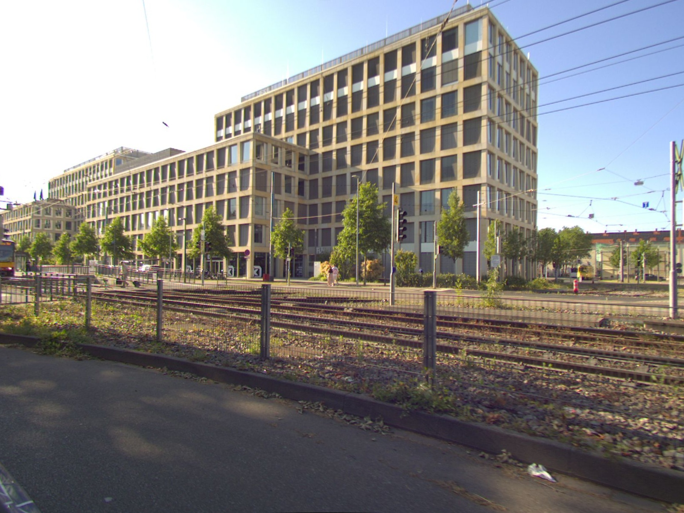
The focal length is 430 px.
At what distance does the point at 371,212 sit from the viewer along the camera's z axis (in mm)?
35398

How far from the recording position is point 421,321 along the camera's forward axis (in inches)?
448

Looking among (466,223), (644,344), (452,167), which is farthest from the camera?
(452,167)

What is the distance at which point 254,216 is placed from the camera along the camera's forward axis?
186ft

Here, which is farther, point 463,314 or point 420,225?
point 420,225

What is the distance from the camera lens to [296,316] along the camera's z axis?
1210 cm

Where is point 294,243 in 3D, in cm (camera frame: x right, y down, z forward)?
(-479, -126, 4299)

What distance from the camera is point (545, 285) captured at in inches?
1264

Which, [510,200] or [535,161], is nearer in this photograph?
[510,200]

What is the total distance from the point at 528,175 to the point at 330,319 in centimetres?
5762

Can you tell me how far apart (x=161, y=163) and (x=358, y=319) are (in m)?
70.7

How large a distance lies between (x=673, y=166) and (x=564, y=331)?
557 centimetres

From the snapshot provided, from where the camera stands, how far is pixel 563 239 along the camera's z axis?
182ft

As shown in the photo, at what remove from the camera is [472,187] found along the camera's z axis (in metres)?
48.9

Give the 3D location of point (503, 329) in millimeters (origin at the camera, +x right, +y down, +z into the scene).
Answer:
(3715, 1630, 9947)

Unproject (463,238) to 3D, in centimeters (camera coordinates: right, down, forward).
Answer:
(895, -127, 3178)

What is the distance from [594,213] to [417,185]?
24.3 metres

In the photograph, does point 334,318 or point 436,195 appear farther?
point 436,195

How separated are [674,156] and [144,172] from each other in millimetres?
79016

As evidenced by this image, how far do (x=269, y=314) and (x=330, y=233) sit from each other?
4943 centimetres

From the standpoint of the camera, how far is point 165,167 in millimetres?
71800

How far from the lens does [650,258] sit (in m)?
66.9

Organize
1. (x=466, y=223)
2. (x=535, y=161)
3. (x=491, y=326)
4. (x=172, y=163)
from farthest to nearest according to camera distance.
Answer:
(x=172, y=163) > (x=535, y=161) > (x=466, y=223) > (x=491, y=326)
